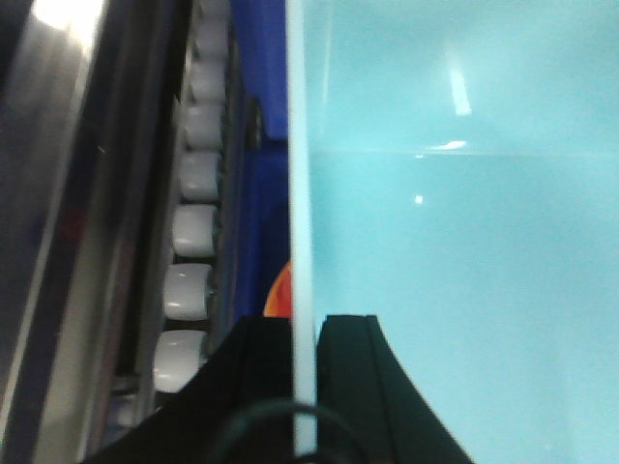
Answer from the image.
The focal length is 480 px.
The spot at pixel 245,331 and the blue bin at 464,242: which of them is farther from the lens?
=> blue bin at 464,242
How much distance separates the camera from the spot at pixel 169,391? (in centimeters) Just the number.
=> 22.7
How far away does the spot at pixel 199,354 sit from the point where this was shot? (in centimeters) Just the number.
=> 24.7
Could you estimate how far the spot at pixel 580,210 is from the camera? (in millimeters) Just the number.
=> 220
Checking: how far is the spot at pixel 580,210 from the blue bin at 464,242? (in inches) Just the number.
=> 2.3
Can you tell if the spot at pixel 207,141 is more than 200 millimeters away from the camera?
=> yes
